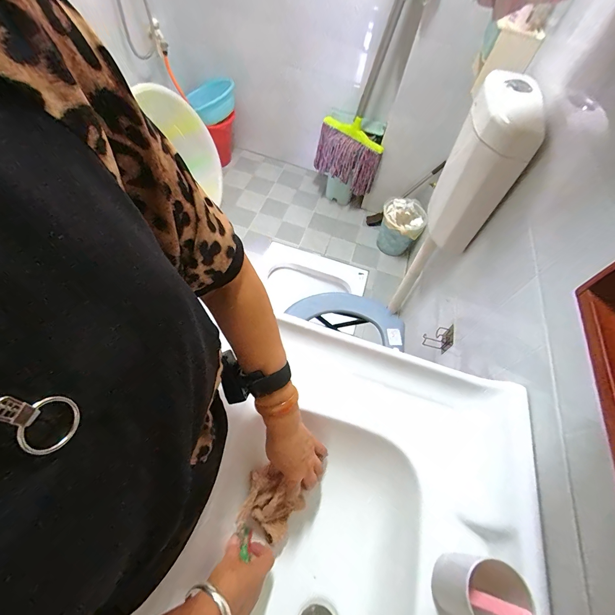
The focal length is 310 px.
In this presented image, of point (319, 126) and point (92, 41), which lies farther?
point (319, 126)

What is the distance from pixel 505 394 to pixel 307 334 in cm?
33.6

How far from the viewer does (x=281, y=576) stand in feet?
1.73

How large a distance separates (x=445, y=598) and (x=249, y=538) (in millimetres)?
276

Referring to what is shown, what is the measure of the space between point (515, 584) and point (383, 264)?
5.318 feet

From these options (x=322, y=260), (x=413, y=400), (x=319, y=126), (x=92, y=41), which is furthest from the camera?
(x=319, y=126)

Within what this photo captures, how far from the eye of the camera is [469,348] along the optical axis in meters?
1.51

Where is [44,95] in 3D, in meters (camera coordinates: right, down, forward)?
(-0.120, -0.097, 0.142)

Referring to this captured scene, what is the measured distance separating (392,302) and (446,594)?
1.38 metres

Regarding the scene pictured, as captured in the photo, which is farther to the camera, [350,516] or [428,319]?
[428,319]

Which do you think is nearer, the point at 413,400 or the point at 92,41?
the point at 92,41

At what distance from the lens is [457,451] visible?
1.675 feet

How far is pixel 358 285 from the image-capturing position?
172.8 centimetres

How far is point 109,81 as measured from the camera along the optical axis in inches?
7.28

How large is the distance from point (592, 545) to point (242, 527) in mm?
438

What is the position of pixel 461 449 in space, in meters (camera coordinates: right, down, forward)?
(0.251, 0.231, 0.509)

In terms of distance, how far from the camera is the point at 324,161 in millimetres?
1808

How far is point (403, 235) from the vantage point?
1.64 meters

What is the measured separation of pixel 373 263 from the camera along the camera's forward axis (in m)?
1.74

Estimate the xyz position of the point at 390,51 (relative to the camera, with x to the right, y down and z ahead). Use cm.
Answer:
(39.8, -122.2, 149.4)

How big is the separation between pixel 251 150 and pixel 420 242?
148.2cm

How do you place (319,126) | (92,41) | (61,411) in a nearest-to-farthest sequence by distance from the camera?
(61,411) → (92,41) → (319,126)

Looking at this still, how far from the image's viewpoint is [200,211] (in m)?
0.27
